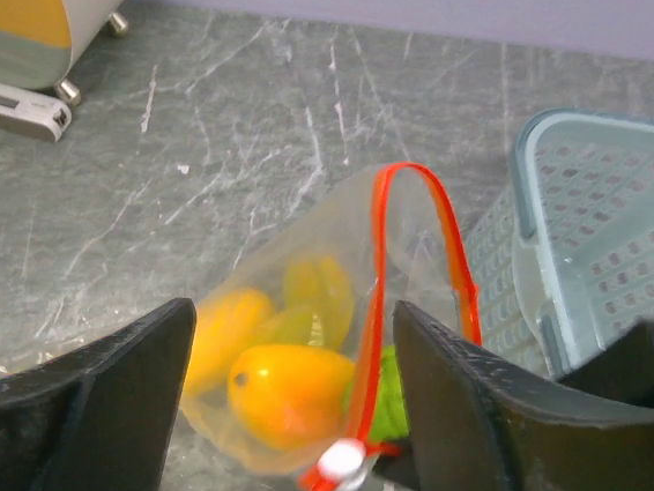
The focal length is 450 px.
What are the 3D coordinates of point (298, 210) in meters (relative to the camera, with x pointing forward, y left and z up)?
(0.476, 0.030, 0.036)

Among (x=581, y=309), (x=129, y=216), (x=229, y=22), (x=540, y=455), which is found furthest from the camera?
(x=229, y=22)

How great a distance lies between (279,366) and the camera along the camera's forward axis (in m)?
0.270

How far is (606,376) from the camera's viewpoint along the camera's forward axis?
141 millimetres

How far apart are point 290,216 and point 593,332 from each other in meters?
0.334

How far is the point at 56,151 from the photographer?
1.480 ft

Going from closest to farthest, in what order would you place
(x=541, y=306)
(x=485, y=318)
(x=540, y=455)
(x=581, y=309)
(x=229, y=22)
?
(x=540, y=455), (x=541, y=306), (x=485, y=318), (x=581, y=309), (x=229, y=22)

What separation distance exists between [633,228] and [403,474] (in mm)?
390

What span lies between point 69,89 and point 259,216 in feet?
0.794

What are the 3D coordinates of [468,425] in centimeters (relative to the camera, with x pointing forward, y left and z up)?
(8.4, -2.6, -3.3)

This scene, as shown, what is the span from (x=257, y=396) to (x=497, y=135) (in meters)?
0.483

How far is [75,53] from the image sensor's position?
16.45 inches

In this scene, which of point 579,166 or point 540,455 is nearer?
point 540,455

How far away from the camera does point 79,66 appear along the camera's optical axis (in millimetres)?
510

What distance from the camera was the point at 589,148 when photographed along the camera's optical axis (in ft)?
1.268

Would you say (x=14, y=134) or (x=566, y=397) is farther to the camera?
(x=14, y=134)

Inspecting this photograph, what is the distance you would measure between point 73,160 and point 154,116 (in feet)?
0.325

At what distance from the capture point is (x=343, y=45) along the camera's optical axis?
0.619 m

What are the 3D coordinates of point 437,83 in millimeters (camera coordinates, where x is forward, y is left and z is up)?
(620, -149, 219)

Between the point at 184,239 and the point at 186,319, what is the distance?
0.317 m

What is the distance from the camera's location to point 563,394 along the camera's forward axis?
7.6cm

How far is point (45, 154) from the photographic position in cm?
44.7

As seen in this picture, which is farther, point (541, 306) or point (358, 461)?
point (541, 306)
